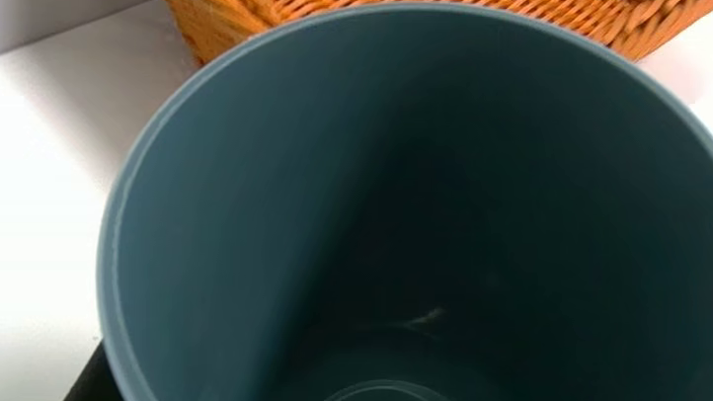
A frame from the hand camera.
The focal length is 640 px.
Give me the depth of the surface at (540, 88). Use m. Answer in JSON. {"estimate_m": 0.090}
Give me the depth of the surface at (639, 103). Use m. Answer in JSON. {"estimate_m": 0.080}
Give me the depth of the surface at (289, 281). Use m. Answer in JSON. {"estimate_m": 0.123}
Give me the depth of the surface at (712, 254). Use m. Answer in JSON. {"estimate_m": 0.072}
